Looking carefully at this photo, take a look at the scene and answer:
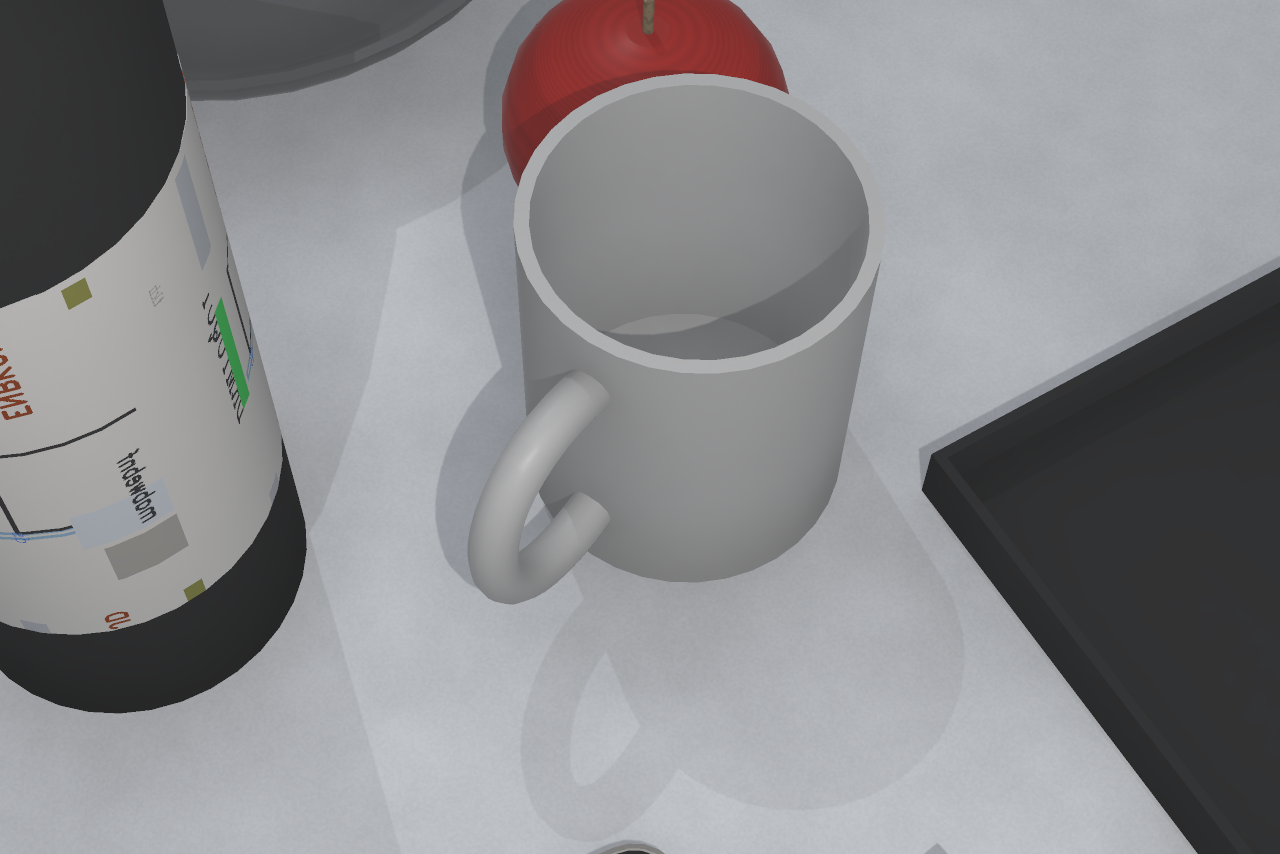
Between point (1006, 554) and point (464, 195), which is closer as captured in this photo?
point (1006, 554)

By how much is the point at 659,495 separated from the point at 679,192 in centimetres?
6.9

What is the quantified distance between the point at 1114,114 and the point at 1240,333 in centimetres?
7.2

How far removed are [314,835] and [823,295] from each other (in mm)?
158

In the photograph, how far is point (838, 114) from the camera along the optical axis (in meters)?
0.517

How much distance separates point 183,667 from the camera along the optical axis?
16.57 inches

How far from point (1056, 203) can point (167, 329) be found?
0.251 metres

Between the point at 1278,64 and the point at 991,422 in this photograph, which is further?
the point at 1278,64

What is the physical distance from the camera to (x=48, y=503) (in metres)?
0.352

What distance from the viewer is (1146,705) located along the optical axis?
1.417 feet

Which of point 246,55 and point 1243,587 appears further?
point 246,55

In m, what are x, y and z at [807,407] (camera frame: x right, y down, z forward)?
(0.033, -0.004, 0.399)

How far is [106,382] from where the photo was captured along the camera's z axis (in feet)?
1.088

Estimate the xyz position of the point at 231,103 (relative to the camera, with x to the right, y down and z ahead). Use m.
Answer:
(-0.104, -0.083, 0.517)

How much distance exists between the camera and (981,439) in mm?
450

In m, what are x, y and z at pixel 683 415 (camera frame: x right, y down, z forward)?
(0.008, -0.002, 0.387)

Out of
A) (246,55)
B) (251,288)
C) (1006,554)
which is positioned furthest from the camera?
(246,55)

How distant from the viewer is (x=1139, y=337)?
48.4cm

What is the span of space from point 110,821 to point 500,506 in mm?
113

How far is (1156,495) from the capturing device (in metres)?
0.458

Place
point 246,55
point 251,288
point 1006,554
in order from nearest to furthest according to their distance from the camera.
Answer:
1. point 1006,554
2. point 251,288
3. point 246,55

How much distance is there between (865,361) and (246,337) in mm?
163

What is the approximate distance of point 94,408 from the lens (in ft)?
1.098
